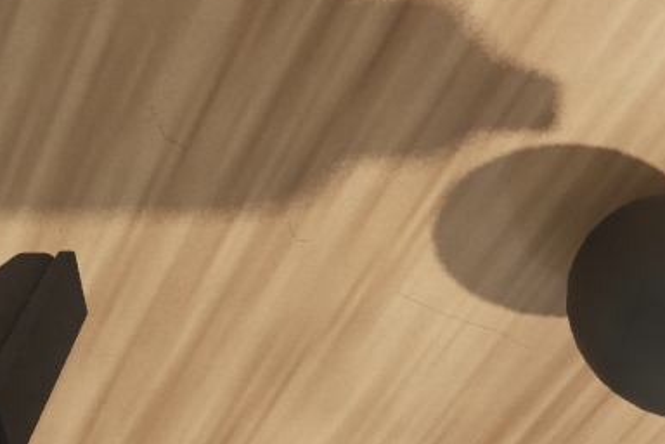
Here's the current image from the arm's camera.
How far does the spot at pixel <556, 226> sit to either side of the jaws?
right: 2.5 cm
Can you tell how far the spot at pixel <556, 226> is from the camera?
15.8 cm
What is the separation between the fingertips and the spot at pixel <38, 181>?
9.1 cm
